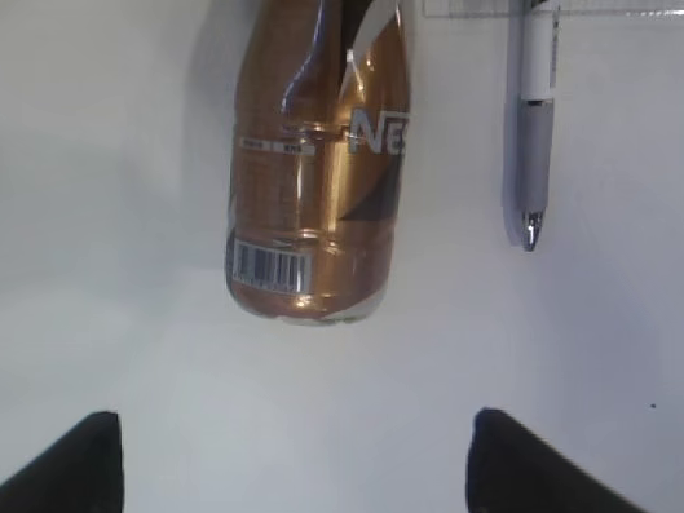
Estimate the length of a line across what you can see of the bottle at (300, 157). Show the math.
Physical span ≈ 5.4 cm
Endpoints: (233, 154), (402, 164)
Span in the image = √((402 - 233)² + (164 - 154)²) = 169 px
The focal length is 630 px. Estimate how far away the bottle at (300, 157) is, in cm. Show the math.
Depth = focal length · physical span / span in the image = 630 · 5.4 / 169 = 20.1 cm
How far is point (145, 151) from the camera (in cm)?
25.0
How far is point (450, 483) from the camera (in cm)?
28.5
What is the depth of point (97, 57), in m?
0.24
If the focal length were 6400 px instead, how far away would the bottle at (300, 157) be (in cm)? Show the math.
Depth = focal length · physical span / span in the image = 6400 · 5.4 / 169 = 204.5 cm
